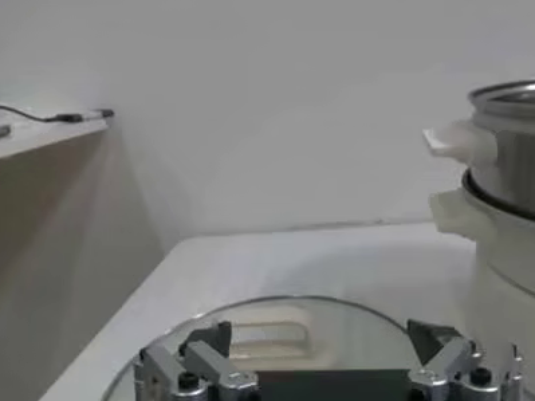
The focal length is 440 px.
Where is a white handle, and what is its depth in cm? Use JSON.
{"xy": [464, 142], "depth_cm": 32.1}
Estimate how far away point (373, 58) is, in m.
0.633
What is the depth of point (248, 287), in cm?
56.0
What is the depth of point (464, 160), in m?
0.324
